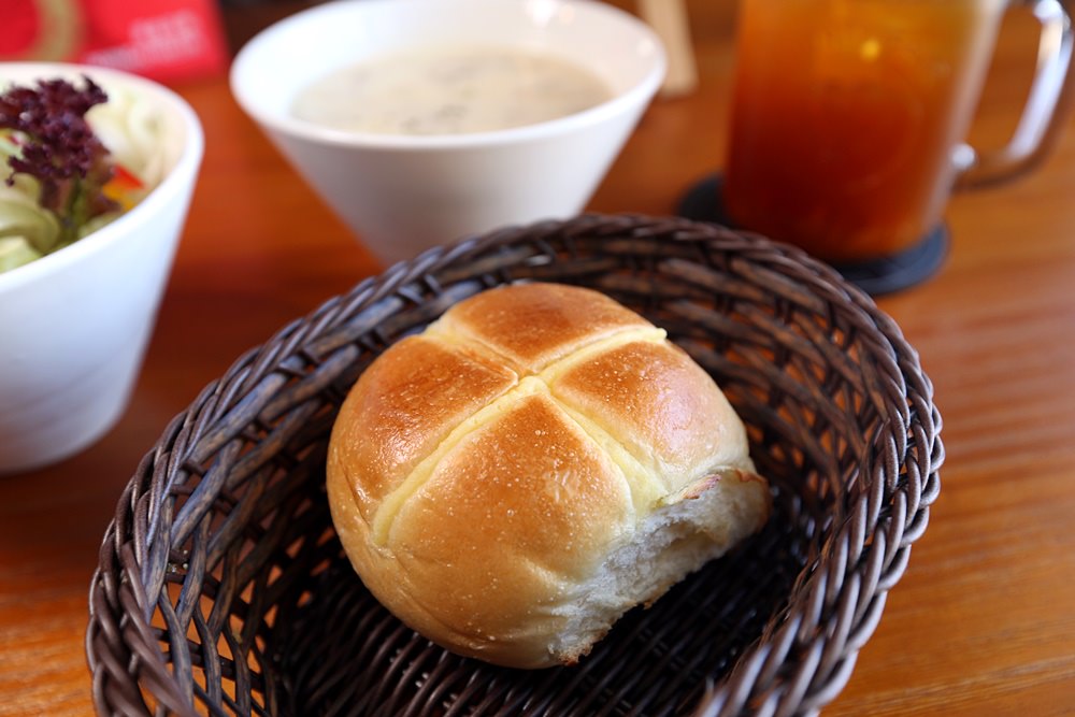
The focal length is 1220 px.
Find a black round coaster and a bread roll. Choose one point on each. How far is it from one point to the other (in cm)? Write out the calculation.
Black round coaster: at (855, 273), depth: about 39.4 cm
Bread roll: at (534, 474), depth: about 27.5 cm
Difference across the image: about 11.6 cm
Depth difference = 39.4 - 27.5 = 11.9 cm
Total distance = sqrt(difference across the image^2 + depth difference^2) = sqrt(11.6^2 + 11.9^2) = 16.6 cm
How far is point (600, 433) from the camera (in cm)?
28.5
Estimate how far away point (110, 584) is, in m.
0.256
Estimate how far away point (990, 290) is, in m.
0.390
